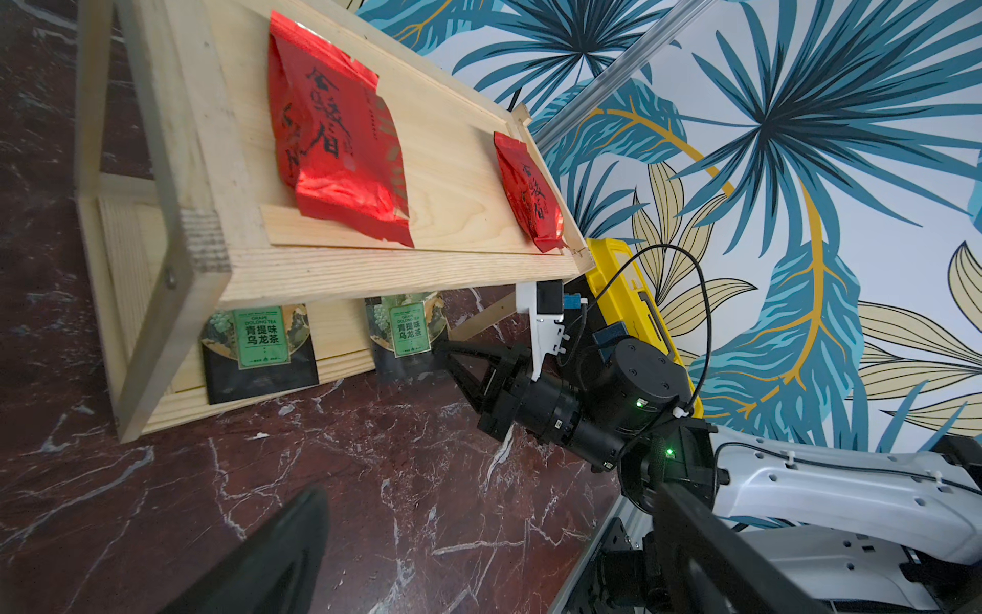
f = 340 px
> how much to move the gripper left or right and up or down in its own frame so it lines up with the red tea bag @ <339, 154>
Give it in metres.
It's 0.064m left and 0.076m up in the gripper's frame.
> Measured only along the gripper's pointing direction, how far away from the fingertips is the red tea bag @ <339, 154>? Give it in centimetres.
9.4cm ahead.
